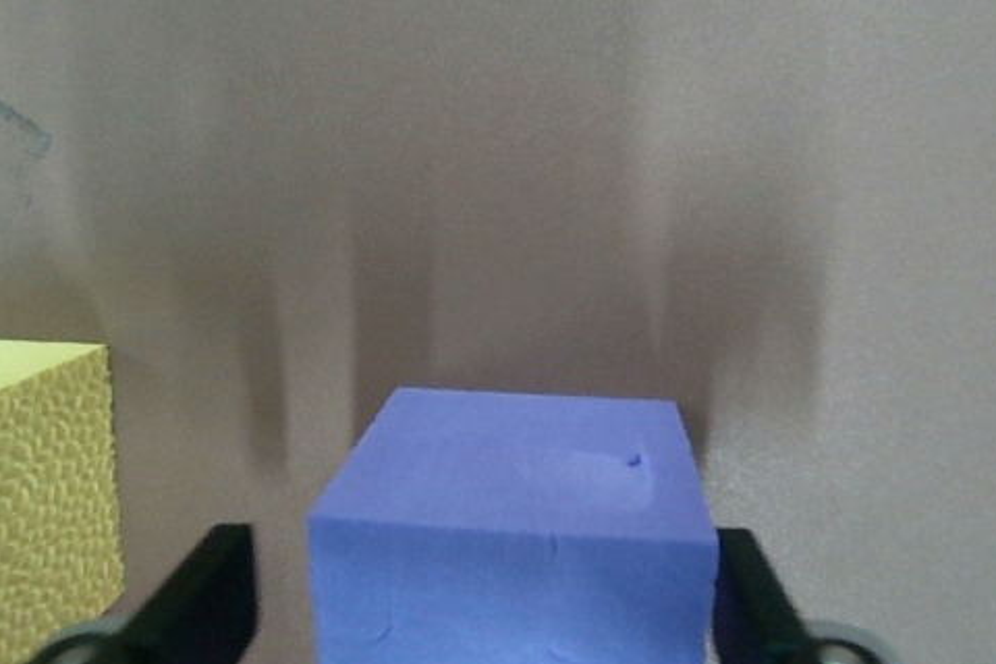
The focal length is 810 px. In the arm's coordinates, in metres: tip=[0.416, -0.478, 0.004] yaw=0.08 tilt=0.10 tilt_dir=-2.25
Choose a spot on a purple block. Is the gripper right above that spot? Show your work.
Purple block: pixel (515, 544)
Spot straight below the gripper: (483, 576)
Gap right in the image ~ 0.012 m
Gap up in the image ~ 0.033 m
Image right, in the arm's axes = (cos(yaw), sin(yaw)) = (cos(0.08), sin(0.08)) = (0.997, 0.080)
Image up, in the arm's axes = (-sin(yaw), cos(yaw)) = (-0.080, 0.997)
Move = gap right * image right + gap up * image up = 0.012 * (0.997, 0.080) + 0.033 * (-0.080, 0.997) = (0.009, 0.034) m
New position = tip + move = (0.416, -0.478) + (0.009, 0.034) = (0.425, -0.444) m
Distance to move = sqrt(0.009**2 + 0.034**2) = 0.035 m
Lined up (within 0.02 m)? 0.035 >= 0.02, so no
